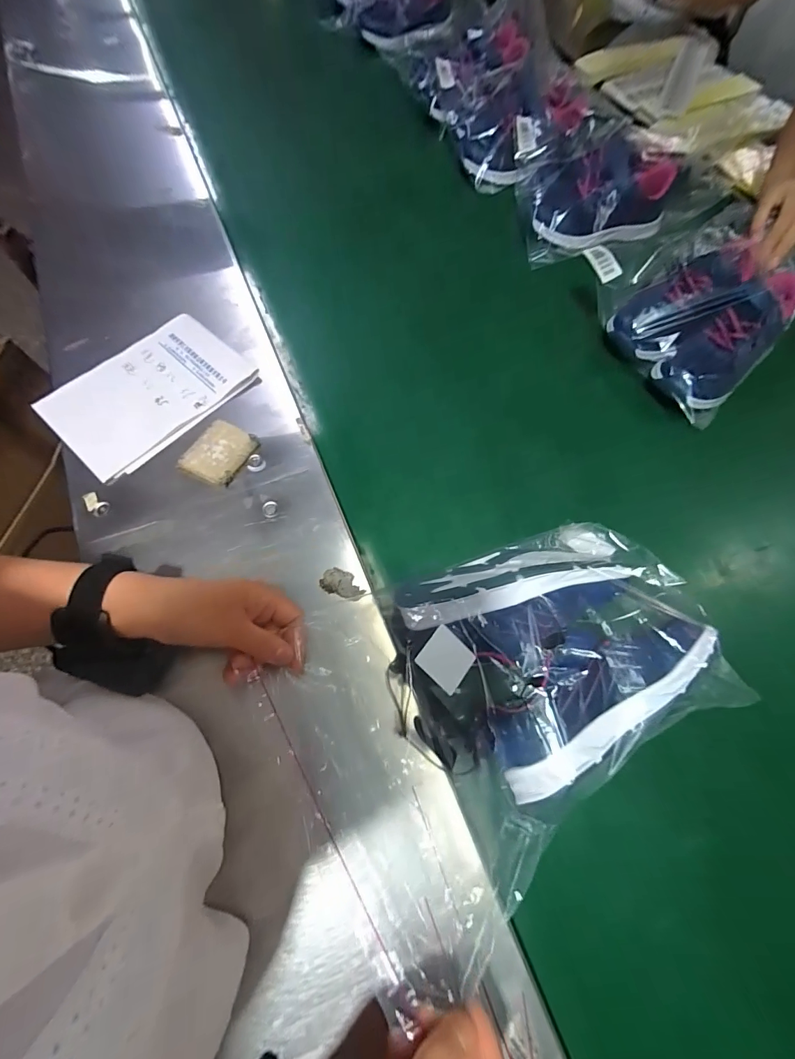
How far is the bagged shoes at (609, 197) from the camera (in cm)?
59.3
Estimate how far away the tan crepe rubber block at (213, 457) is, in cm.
42.4
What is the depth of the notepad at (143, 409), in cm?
45.3
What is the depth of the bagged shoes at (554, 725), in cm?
33.2
